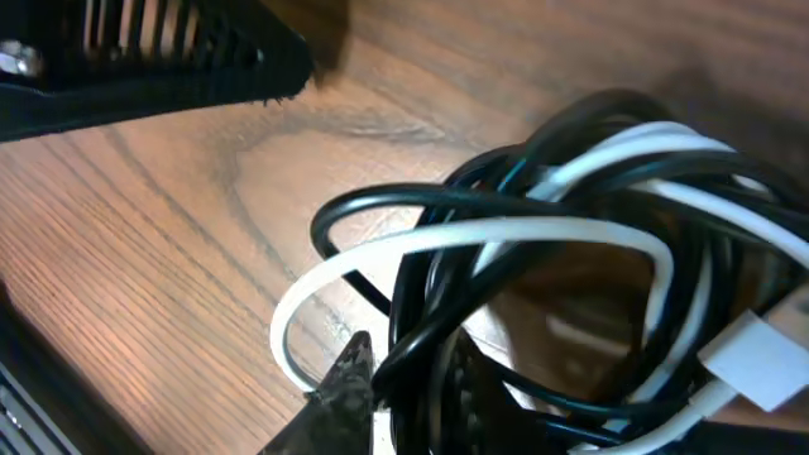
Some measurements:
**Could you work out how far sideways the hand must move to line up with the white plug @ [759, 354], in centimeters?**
6.8 centimeters to the right

